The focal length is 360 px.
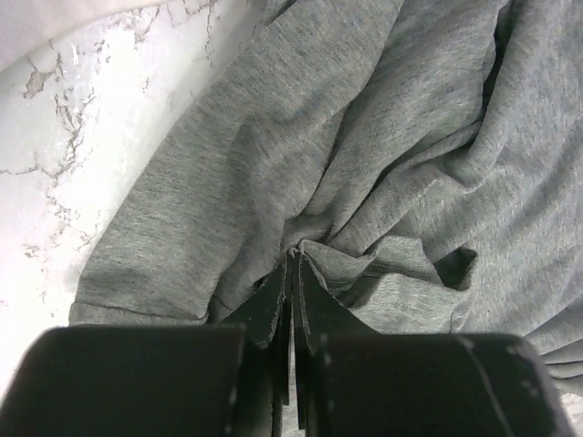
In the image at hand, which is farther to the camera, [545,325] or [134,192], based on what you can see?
[545,325]

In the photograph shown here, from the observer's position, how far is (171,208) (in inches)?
6.22

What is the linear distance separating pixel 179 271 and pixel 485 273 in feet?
0.62

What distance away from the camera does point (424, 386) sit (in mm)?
30

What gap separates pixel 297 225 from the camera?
0.16m

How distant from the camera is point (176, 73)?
5.32 inches

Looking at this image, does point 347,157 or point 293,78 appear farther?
point 347,157

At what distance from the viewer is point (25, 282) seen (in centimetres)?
15.6

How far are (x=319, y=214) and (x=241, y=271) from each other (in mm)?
45

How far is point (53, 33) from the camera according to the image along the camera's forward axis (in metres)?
0.11

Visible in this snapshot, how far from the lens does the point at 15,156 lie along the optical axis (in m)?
0.13

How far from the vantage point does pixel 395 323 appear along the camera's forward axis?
0.606 ft

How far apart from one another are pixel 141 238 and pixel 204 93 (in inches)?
2.79

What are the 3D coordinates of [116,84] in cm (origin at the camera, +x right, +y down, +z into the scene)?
(-6.7, -5.0, 13.1)

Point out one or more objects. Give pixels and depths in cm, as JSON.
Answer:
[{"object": "grey t-shirt", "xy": [364, 165], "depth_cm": 15.1}]

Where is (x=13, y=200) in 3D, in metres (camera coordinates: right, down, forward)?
(-0.113, -0.008, 0.140)

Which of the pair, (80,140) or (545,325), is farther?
(545,325)

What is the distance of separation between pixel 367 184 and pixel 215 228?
0.07 meters
